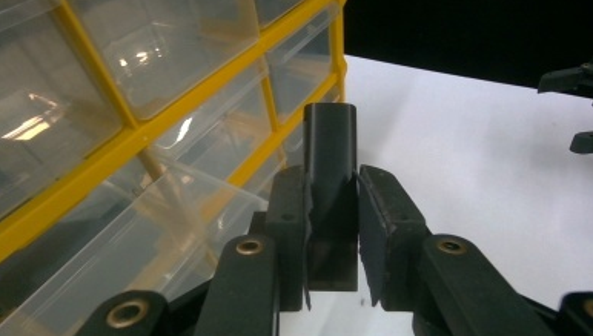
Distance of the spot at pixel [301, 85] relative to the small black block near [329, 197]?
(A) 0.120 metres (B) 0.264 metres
B
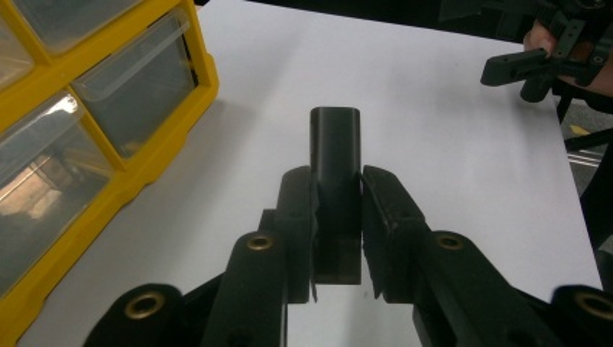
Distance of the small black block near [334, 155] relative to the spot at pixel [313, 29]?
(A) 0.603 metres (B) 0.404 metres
B
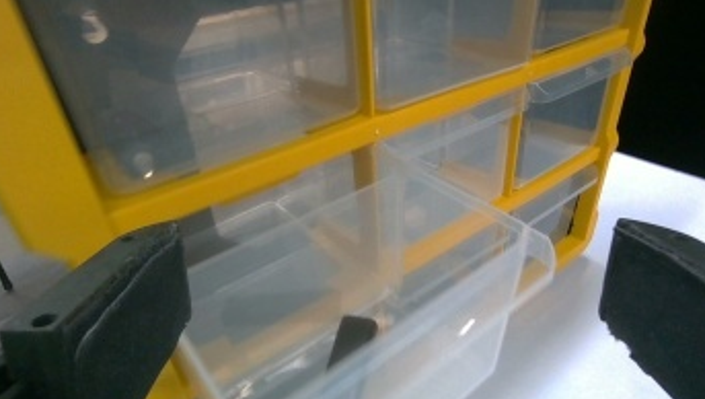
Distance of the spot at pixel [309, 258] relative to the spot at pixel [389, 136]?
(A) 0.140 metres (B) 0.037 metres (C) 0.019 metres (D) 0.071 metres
D
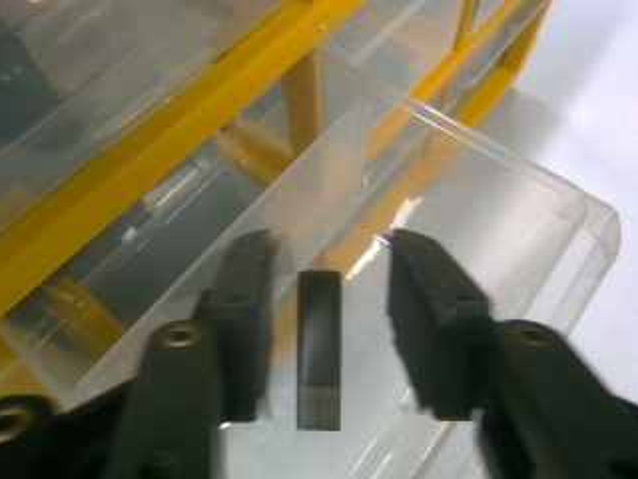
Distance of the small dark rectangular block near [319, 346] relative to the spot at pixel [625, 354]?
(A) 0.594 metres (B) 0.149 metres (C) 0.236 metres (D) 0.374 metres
C
